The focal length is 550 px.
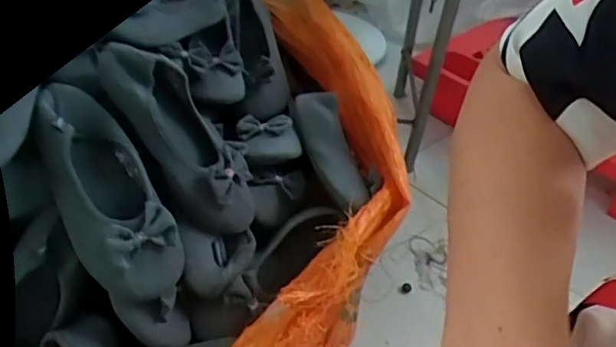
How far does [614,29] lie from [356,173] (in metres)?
0.473

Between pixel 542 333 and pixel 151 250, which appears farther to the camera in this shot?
pixel 151 250

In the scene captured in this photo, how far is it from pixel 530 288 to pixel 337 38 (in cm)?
70.1

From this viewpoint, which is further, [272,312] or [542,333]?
[272,312]

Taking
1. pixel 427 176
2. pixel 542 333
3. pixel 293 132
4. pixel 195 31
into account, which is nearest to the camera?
pixel 542 333

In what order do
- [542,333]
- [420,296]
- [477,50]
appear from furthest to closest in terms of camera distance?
[477,50] → [420,296] → [542,333]

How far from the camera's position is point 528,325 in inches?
8.73

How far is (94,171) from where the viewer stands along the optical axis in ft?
1.922

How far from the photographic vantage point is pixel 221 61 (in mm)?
807

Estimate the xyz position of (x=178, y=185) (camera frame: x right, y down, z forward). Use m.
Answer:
(-0.144, 0.013, 0.607)

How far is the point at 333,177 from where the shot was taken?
0.702 metres

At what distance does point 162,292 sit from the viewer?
1.869ft

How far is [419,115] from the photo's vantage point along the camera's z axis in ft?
3.740

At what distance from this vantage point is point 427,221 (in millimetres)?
1089

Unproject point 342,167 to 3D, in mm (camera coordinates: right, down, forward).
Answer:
(44, -7, 711)

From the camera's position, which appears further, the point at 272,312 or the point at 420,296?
the point at 420,296

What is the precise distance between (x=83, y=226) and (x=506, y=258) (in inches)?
16.90

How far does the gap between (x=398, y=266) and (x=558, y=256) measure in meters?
0.782

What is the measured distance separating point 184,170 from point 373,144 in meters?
0.299

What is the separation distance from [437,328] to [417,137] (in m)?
0.428

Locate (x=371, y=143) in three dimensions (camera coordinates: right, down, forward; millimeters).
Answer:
(92, -44, 796)

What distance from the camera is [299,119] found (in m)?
0.790

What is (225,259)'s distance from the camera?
2.115 feet
